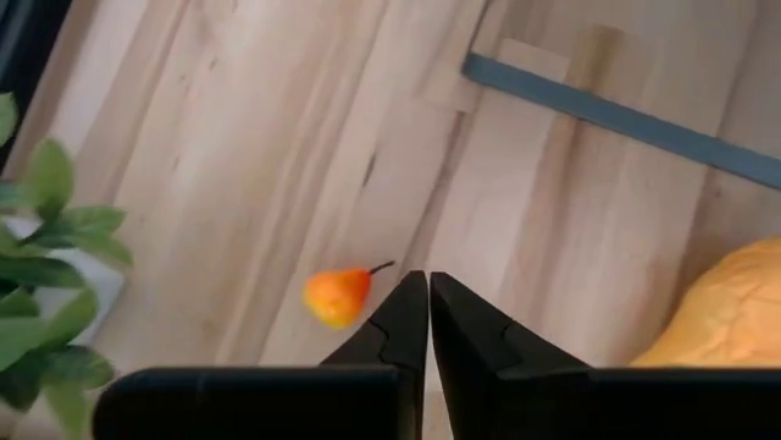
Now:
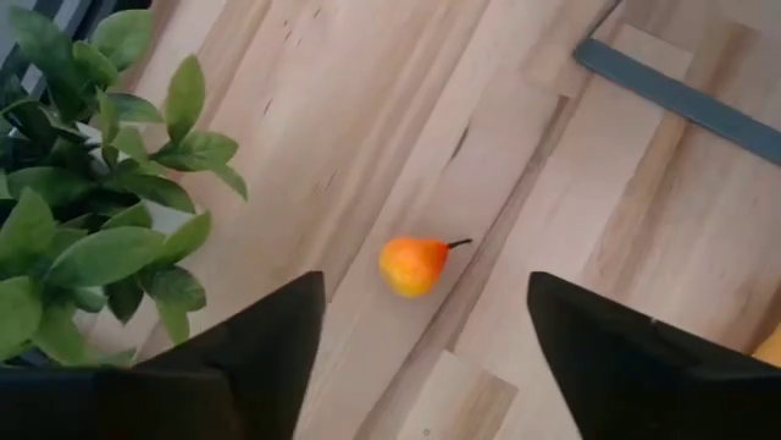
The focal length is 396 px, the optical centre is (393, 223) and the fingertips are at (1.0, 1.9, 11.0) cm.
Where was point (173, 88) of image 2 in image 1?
[34, 171]
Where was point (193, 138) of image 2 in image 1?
[72, 215]
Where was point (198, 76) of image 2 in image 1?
[61, 159]
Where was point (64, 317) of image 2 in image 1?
out of view
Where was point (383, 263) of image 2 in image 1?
[306, 300]
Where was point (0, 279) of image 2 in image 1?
out of view
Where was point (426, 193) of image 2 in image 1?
[344, 223]
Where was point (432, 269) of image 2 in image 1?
[355, 297]
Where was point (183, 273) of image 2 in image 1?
[82, 350]
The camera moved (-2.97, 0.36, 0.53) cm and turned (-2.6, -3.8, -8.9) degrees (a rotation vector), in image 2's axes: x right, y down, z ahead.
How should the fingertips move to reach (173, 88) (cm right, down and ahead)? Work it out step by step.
Same point in image 1: (34, 171)
Lens distortion: small
Corrected for the turn = (34, 171) rotated by (2.6, 3.8, 8.9) degrees = (89, 105)
Shift in x = 89 − 173 = -84 px
Pixels from centre = 89 − 393 = -304 px
Depth = (focal length × move right − pixels from centre × move ahead) ÷ shift = (396 × (-2.97) − (-304) × 0.53) ÷ (-84) = (-1176.12 − (-161.12)) ÷ (-84) = -1015 ÷ (-84) = 12.1 cm
Right of the camera = (x − centre x) × depth ÷ focal length = (173 − 393) × 12.1 ÷ 396 = -6.7 cm
Down from the camera = (y − centre y) × depth ÷ focal length = (88 − 223) × 12.1 ÷ 396 = -4.1 cm
Offset = (right, down, depth) − fingertips = (-6.7, -4.1, 12.1) − (1.0, 1.9, 11.0) = (-7.7, -6.0, 1.1) cm
Between the fingers? no
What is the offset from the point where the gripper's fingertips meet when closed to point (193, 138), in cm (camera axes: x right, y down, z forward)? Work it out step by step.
Same point in image 1: (72, 215)
Lens distortion: small
Corrected for the turn = (72, 215) rotated by (2.6, 3.8, 8.9) degrees = (118, 152)
Shift in x = 118 − 193 = -75 px
Pixels from centre = 118 − 393 = -275 px
Depth = (focal length × move right − pixels from centre × move ahead) ÷ shift = (396 × (-2.97) − (-275) × 0.53) ÷ (-75) = (-1176.12 − (-145.75)) ÷ (-75) = -1030.37 ÷ (-75) = 13.7 cm
Right of the camera = (x − centre x) × depth ÷ focal length = (193 − 393) × 13.7 ÷ 396 = -6.9 cm
Down from the camera = (y − centre y) × depth ÷ focal length = (138 − 223) × 13.7 ÷ 396 = -2.9 cm
Offset = (right, down, depth) − fingertips = (-6.9, -2.9, 13.7) − (1.0, 1.9, 11.0) = (-7.9, -4.8, 2.7) cm
Between the fingers? no
